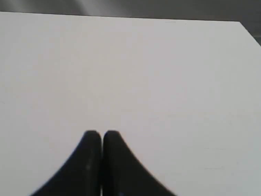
Q: Determine whether the spot at (137, 83) is positioned at a distance of less than 13 in from the camera. (Y/N)
A: N
Q: Distance from camera: which is greater, the spot at (81, 183) or the spot at (12, 137)?
A: the spot at (12, 137)
Q: i need the depth for the spot at (18, 119)
A: 14.8 in
Q: Which sits closer to the camera, the spot at (4, 182) or the spot at (88, 120), in this frame?
A: the spot at (4, 182)
Q: Compute the depth of the spot at (43, 143) in camera coordinates.
A: 13.8 in
Q: What is the Euclidean distance between the spot at (12, 137) and the spot at (88, 120)?
A: 3.8 in
